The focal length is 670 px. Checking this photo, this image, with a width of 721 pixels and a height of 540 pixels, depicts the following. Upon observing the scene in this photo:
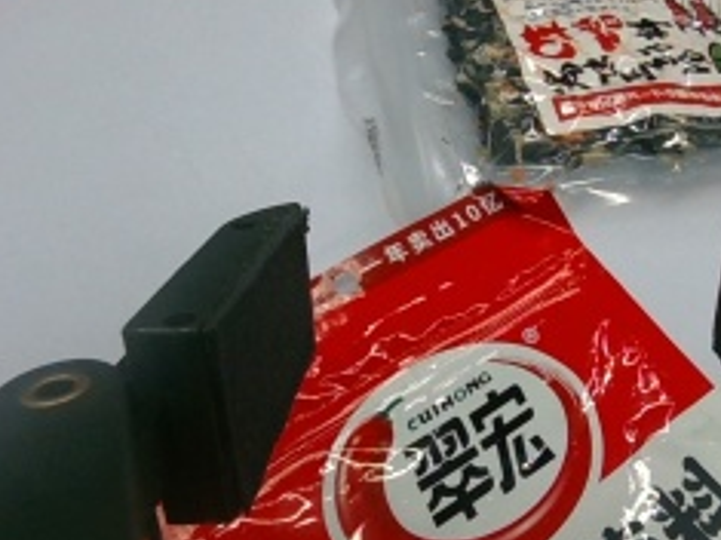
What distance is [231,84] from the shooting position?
298 millimetres

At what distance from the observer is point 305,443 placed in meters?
0.191

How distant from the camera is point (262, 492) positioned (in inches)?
7.23

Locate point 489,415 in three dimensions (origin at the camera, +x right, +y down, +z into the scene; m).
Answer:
(0.038, 0.043, 0.194)

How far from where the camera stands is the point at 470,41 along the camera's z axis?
0.289 m

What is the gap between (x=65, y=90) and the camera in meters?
0.299

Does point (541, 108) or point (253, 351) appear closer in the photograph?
point (253, 351)

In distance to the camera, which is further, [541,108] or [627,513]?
[541,108]

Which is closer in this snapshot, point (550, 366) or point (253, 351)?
point (253, 351)

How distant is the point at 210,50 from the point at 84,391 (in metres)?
0.262

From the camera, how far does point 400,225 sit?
0.242 m

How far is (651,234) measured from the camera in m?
0.238

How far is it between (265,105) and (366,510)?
177 millimetres

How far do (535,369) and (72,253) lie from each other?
16.2 cm

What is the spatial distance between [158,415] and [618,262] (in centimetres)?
19.2

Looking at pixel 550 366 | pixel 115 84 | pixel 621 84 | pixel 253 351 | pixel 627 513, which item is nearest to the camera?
pixel 253 351

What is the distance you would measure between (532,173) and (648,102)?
2.52 inches

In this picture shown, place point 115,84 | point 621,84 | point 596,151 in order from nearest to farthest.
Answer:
point 596,151 → point 621,84 → point 115,84

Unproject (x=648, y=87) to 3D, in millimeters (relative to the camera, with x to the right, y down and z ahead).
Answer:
(119, -76, 261)

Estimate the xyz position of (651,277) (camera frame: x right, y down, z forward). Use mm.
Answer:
(105, 3, 227)

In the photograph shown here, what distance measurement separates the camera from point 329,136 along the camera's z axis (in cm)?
27.6

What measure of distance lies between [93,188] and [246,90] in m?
0.074

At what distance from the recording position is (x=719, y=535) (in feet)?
0.549
